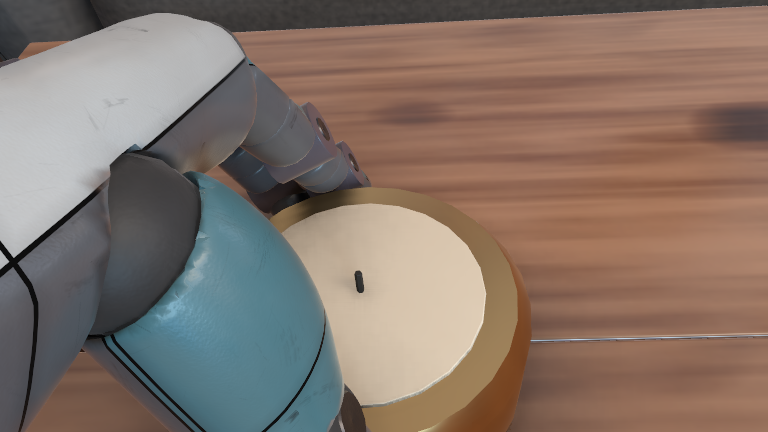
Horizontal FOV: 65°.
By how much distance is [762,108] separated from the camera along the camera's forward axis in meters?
0.32

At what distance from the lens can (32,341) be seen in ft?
0.24

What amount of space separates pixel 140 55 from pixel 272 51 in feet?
0.97

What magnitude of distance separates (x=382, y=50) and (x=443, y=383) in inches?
10.47

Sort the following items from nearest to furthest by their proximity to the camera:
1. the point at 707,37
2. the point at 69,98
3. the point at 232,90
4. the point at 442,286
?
1. the point at 69,98
2. the point at 232,90
3. the point at 442,286
4. the point at 707,37

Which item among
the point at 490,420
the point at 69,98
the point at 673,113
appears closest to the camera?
the point at 69,98

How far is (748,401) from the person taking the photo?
0.21 m

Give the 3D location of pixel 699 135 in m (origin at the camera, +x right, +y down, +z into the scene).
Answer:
(0.163, -0.041, 0.310)

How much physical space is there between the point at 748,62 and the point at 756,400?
226 millimetres

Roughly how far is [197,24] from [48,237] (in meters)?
0.08

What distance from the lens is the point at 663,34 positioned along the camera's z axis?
379mm

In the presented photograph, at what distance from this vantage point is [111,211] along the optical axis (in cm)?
8.8

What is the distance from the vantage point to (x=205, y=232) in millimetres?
95

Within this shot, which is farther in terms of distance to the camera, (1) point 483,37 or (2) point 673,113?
(1) point 483,37

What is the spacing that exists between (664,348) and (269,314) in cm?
18.0

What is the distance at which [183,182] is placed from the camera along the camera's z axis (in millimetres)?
100

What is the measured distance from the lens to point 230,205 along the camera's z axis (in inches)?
4.00

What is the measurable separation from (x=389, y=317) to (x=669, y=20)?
12.50 inches

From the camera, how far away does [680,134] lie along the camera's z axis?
0.31 metres

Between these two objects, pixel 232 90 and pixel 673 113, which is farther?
pixel 673 113

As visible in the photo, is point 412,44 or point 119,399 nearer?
point 119,399

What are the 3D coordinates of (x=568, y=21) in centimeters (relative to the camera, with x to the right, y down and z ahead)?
(12.2, -12.9, 39.8)

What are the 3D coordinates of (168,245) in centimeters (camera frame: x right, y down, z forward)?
(-3.3, 0.4, 9.2)
